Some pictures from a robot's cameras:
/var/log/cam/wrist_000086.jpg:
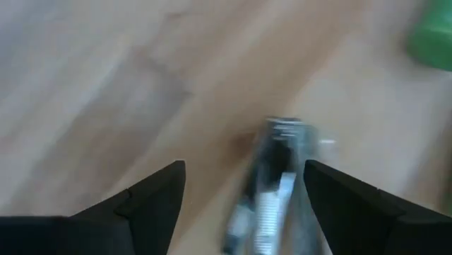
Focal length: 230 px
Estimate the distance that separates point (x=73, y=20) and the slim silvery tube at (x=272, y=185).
They're about 13.2 cm apart.

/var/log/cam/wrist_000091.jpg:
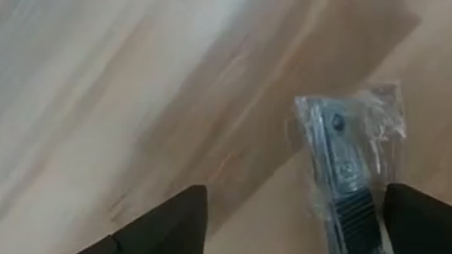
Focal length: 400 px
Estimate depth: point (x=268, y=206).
Point (x=268, y=206) sits about 11.2 cm away.

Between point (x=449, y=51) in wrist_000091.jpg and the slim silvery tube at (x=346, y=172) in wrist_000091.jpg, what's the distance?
Just about 4.0 cm.

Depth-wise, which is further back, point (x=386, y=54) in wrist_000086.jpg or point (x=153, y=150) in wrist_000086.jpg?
Point (x=386, y=54) in wrist_000086.jpg is the farther one.

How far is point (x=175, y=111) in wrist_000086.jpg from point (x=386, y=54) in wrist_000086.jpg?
approx 13.5 cm

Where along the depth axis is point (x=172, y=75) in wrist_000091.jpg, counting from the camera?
Point (x=172, y=75) in wrist_000091.jpg sits about 11.0 cm away.

